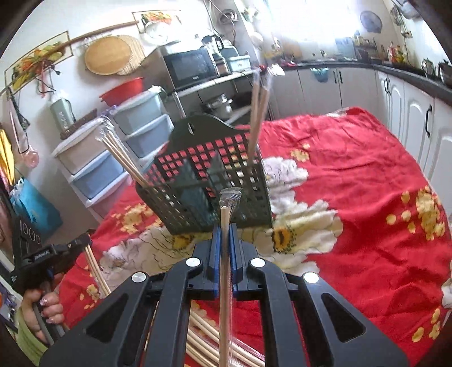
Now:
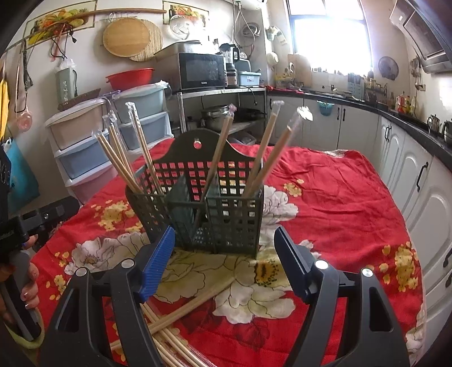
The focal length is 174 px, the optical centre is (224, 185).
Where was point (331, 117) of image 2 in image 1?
[329, 82]
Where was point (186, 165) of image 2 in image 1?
[188, 151]
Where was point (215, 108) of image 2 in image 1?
[213, 99]
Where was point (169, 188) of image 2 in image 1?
[177, 177]
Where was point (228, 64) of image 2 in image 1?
[214, 54]
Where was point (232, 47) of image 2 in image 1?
[213, 37]
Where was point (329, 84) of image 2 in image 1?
[318, 50]
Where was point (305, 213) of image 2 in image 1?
[316, 174]
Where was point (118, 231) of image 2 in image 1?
[140, 231]
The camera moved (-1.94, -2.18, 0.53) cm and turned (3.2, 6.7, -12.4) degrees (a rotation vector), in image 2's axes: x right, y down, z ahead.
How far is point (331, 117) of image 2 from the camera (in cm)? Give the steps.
Match in image 1: (329, 82)
Lens distortion: too large to triangulate
Estimated depth ≈ 140.0 cm
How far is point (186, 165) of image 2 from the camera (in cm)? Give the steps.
Match in image 1: (188, 151)
Lens distortion: small
Corrected for the turn = (188, 151) rotated by (-3.2, -6.7, 12.4) degrees = (174, 151)
Shift in y = 151 − 165 = -14 px
Pixels from centre = 151 − 185 = -34 px
Depth = (focal length × move down − pixels from centre × move ahead) / shift = (174 × (-2.18) − (-34) × 0.53) / (-14) = (-379.32 − (-18.02)) / (-14) = -361.3 / (-14) = 25.8 cm
